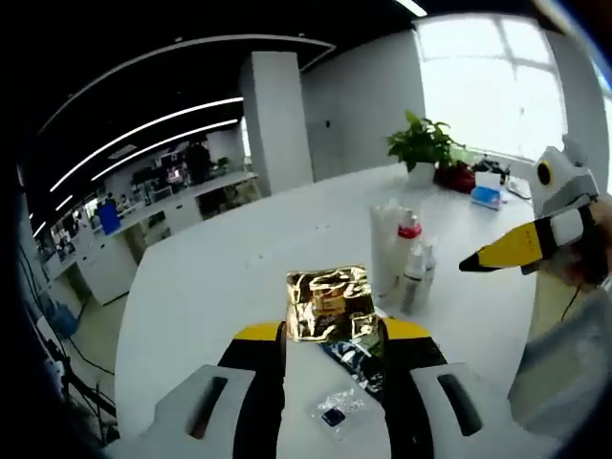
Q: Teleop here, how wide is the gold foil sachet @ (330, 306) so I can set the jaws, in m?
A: 0.059 m
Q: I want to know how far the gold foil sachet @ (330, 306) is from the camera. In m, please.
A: 0.130 m
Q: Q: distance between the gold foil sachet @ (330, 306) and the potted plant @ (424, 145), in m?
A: 0.888 m
